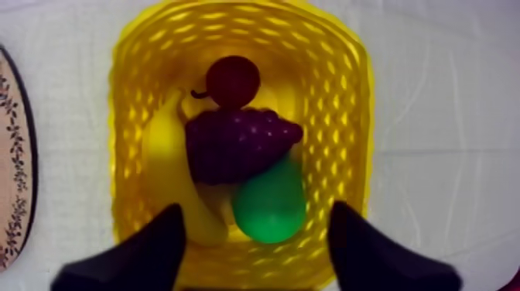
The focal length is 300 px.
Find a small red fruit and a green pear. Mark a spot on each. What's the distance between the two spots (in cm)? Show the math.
Small red fruit: pixel (232, 78), depth ≈ 24.0 cm
Green pear: pixel (271, 203), depth ≈ 23.4 cm
Offset in the image plane ≈ 10.5 cm
Depth offset = 24.0 - 23.4 = 0.6 cm
Total distance = √(offset in the image plane² + depth offset²) = √(10.5² + 0.6²) = 10.5 cm
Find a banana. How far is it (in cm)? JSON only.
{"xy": [172, 173], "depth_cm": 21.1}
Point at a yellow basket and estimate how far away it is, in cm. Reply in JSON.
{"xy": [343, 116], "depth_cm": 23.6}
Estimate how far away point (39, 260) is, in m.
0.243
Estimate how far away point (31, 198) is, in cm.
22.6
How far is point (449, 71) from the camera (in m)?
0.335
